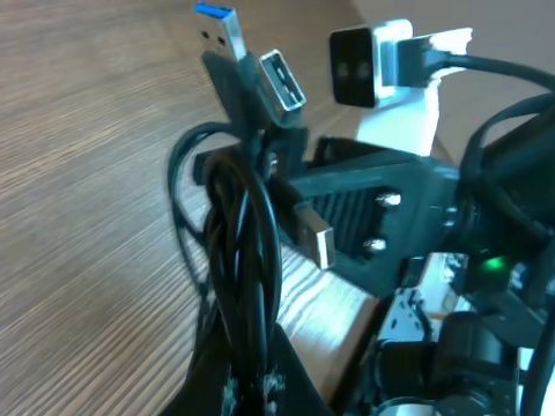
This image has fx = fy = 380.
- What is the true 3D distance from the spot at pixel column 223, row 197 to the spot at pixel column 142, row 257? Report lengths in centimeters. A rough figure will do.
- Straight line: 25 centimeters.
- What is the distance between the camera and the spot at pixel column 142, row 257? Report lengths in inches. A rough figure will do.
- 12 inches.
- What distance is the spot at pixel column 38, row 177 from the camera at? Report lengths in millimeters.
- It's roughly 282 millimeters from the lens.
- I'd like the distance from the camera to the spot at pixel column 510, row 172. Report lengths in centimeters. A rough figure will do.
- I'd estimate 21 centimeters.
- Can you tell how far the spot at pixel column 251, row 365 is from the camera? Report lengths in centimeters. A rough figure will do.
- The depth is 8 centimeters.
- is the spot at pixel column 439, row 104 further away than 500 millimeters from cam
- yes
